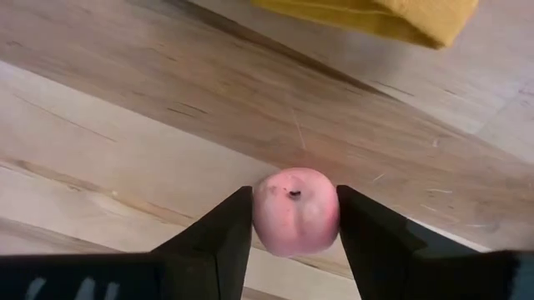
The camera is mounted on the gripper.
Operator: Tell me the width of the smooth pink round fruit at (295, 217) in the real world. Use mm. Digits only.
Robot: 29
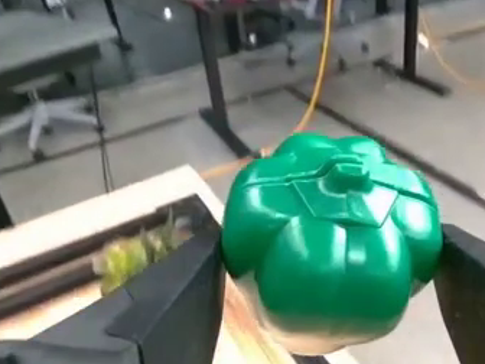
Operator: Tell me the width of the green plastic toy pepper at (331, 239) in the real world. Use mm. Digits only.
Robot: 44
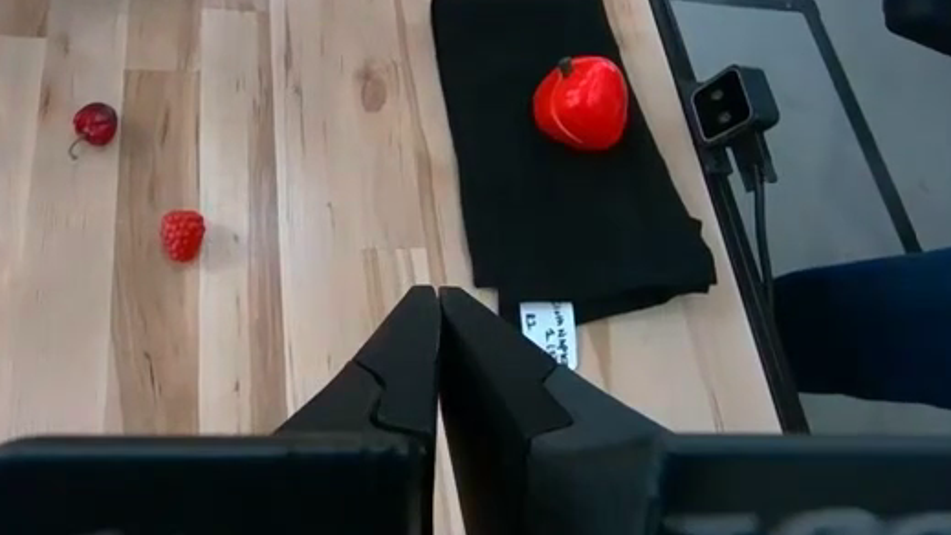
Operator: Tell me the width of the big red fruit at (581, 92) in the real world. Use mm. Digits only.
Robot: 59
